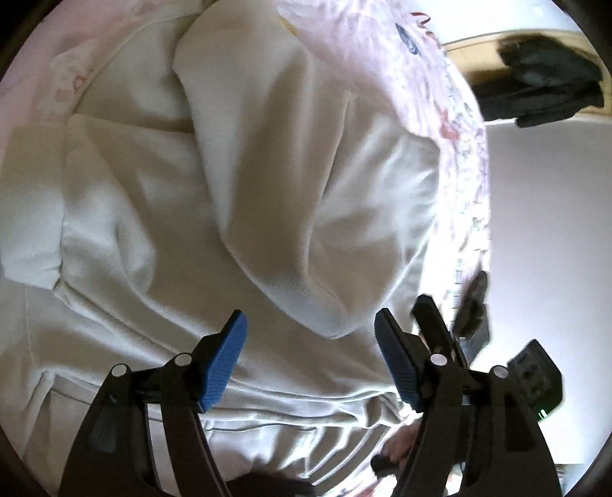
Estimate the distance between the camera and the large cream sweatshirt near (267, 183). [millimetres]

148 mm

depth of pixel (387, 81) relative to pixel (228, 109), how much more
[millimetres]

202 mm

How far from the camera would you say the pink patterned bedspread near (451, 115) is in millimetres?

577 mm

